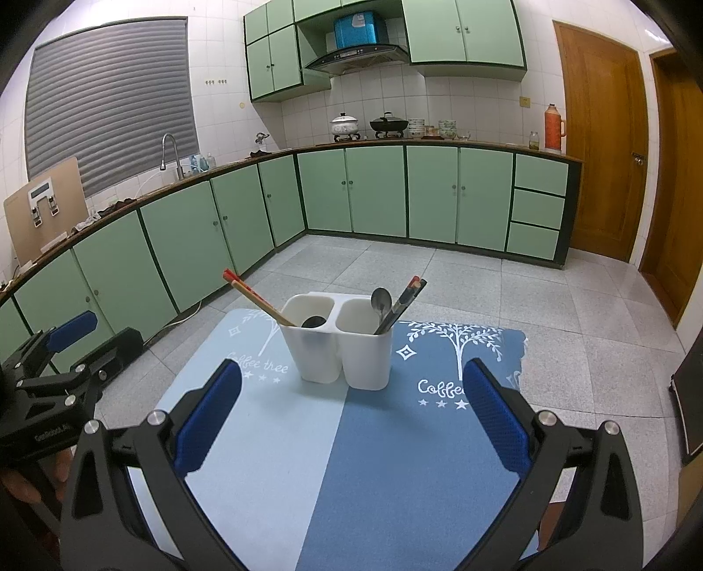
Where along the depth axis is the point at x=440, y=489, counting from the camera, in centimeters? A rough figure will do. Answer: ~24 centimeters
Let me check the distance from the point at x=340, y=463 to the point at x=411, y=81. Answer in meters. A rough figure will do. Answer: ~2.47 meters
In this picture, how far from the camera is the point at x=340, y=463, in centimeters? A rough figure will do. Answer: ~29 centimeters
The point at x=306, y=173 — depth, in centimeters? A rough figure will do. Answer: ~209 centimeters
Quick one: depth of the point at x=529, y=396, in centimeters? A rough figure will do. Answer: ~81 centimeters
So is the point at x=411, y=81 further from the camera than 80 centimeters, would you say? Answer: yes
